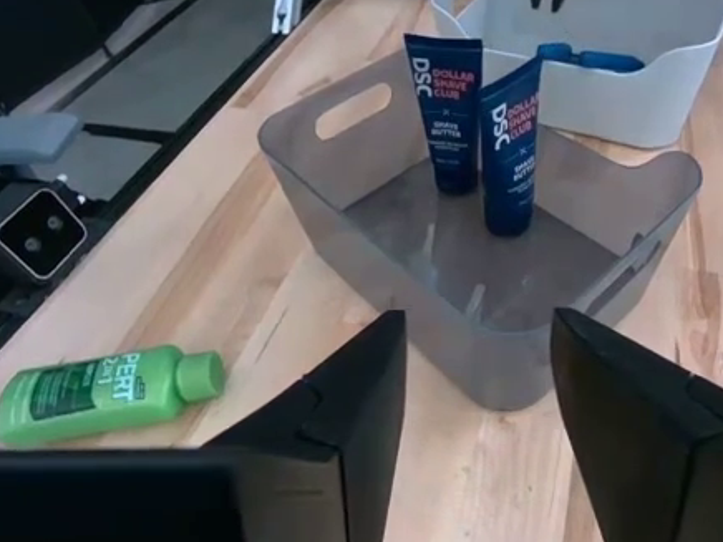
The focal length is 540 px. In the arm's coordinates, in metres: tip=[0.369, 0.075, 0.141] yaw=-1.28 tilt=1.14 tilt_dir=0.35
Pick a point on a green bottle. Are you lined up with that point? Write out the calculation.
Green bottle: pixel (126, 390)
Going straight down, the gripper lands: below the picture
Error right in the picture ≈ -0.172 m
Error up in the picture ≈ 0.064 m
Picture right, in the arm's axes = (cos(yaw), sin(yaw)) = (cos(-1.28), sin(-1.28)) = (0.287, -0.958)
Picture up, in the arm's axes = (-sin(yaw), cos(yaw)) = (0.958, 0.287)
Move = error right × picture right + error up × picture up = -0.172 × (0.287, -0.958) + 0.064 × (0.958, 0.287) = (0.012, 0.183) m
Target = tip + move = (0.369, 0.075) + (0.012, 0.183) = (0.381, 0.258) m
Length of the move = √(0.012² + 0.183²) = 0.183 m
Lined up (within 0.02 m)? 0.183 ≥ 0.02, so no
